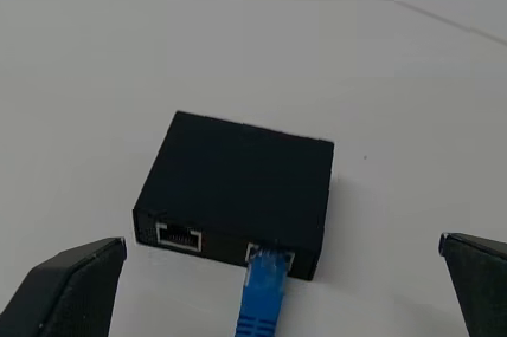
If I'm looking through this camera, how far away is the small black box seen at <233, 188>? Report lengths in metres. around 0.147 m
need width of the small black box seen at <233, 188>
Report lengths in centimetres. around 5.6 cm
